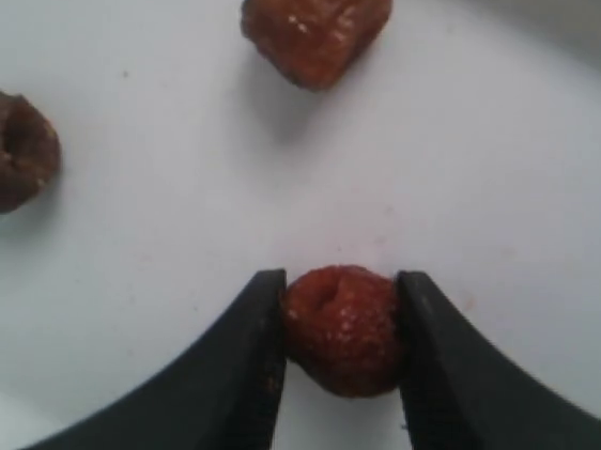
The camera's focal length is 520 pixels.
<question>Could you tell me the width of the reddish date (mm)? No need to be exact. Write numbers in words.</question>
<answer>Twenty-two millimetres</answer>
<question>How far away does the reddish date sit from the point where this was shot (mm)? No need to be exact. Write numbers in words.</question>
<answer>Ninety-eight millimetres</answer>
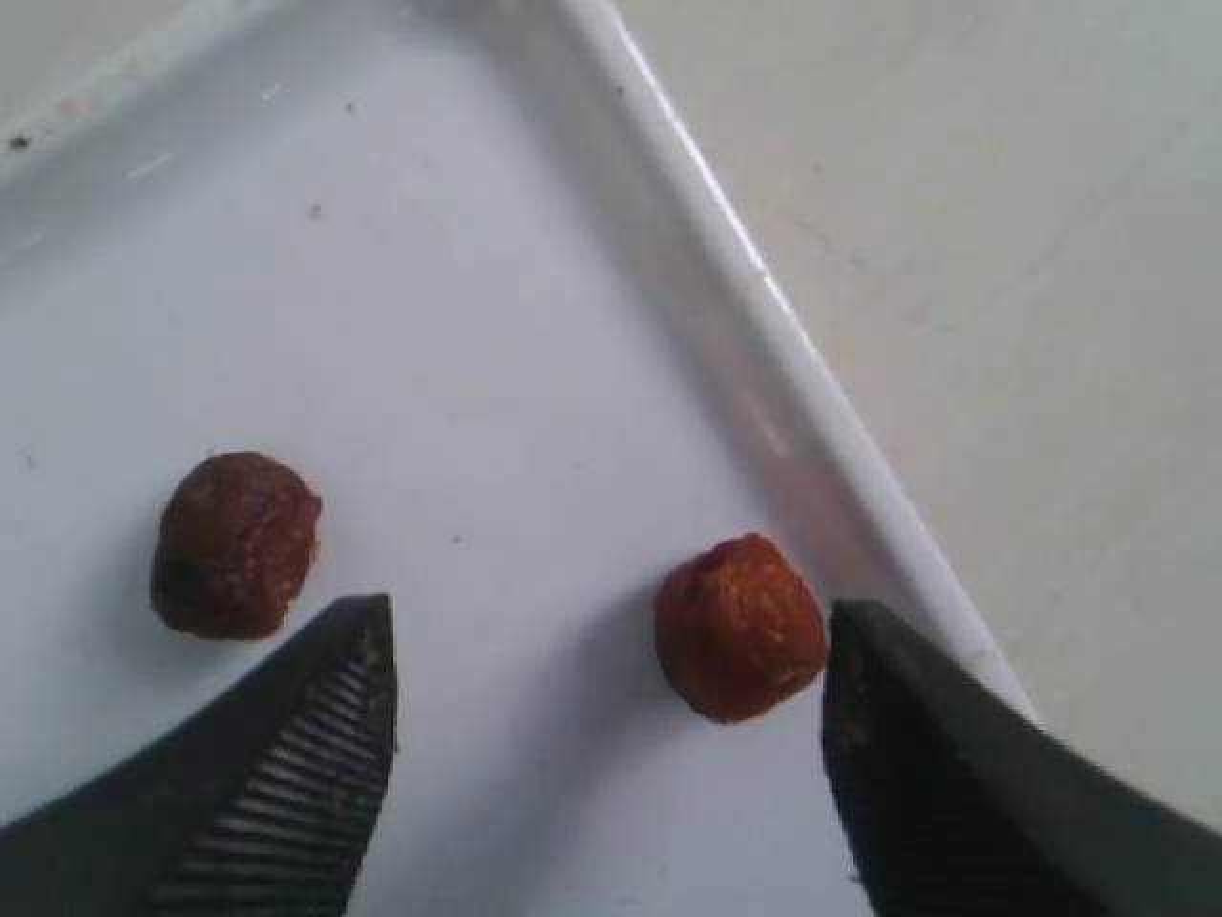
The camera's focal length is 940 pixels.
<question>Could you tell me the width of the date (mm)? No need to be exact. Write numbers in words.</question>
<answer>Twenty-four millimetres</answer>
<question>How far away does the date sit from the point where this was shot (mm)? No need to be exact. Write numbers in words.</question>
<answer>One hundred twenty-nine millimetres</answer>
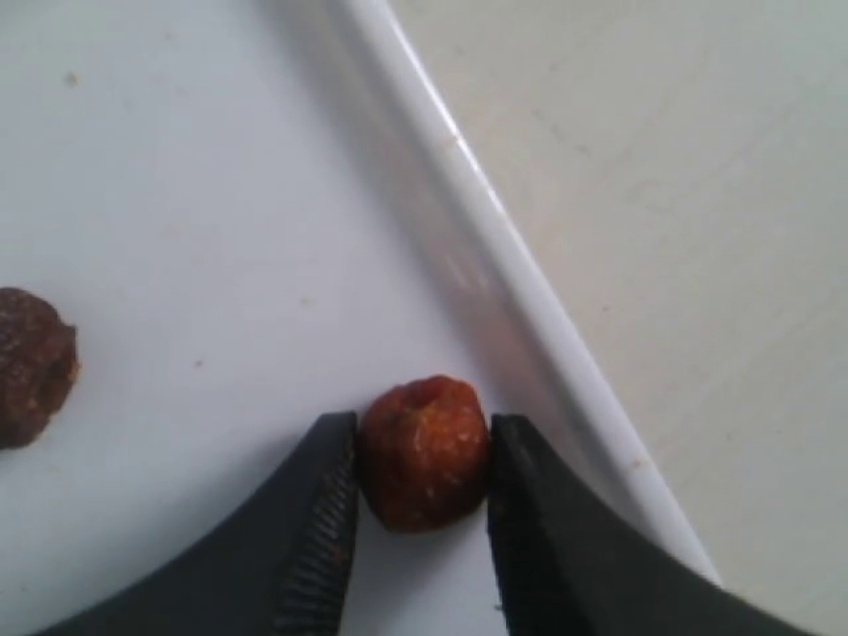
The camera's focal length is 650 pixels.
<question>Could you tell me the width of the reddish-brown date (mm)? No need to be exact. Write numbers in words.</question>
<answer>Twenty-two millimetres</answer>
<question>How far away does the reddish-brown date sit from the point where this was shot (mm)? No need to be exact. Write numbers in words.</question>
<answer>One hundred two millimetres</answer>
